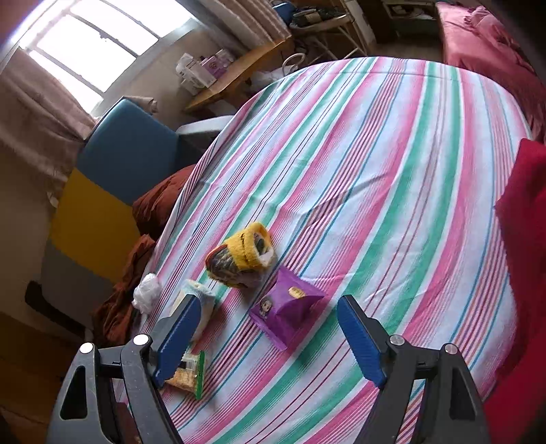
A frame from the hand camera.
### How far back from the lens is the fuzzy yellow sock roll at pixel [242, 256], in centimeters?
Maybe 20.0 centimeters.

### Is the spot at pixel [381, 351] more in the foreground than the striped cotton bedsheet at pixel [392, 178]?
yes

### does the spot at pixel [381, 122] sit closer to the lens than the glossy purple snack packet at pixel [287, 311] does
no

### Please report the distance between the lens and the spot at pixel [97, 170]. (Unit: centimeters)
I'd estimate 63.7 centimeters.

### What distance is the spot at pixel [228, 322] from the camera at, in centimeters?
About 22.6 centimeters.

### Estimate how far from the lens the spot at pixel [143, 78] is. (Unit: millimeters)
768 millimeters, roughly.

